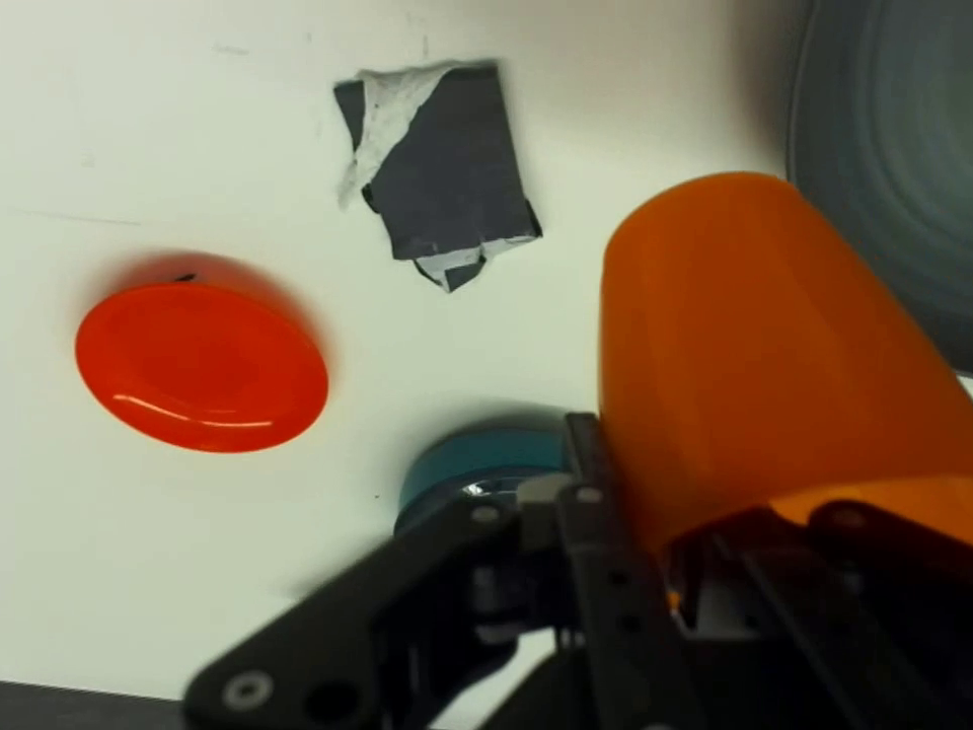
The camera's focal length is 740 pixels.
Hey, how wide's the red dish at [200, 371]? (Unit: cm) The real width of the red dish at [200, 371] is roughly 9.5 centimetres.
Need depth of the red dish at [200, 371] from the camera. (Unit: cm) Relative to the camera, the red dish at [200, 371] sits at a depth of 29.8 centimetres.
